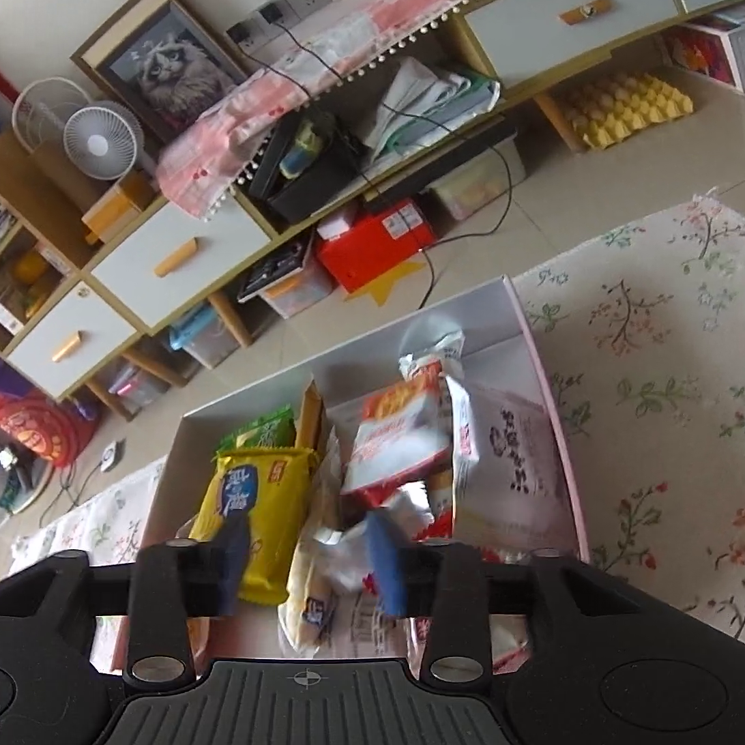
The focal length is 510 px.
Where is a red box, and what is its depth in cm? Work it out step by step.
Location: (376, 241)
Edges: (329, 273), (422, 214)
Size in the image = sqrt((422 - 329)**2 + (273 - 214)**2) = 110 px
Physical size ~ 22.2 cm
Distance = focal length * physical size / size in the image = 510 * 22.2 / 110 = 102.9 cm
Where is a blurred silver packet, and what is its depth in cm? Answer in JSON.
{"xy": [342, 552], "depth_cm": 21.2}
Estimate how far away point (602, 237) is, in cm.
28.5
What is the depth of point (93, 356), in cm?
116.4
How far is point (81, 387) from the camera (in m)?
1.334
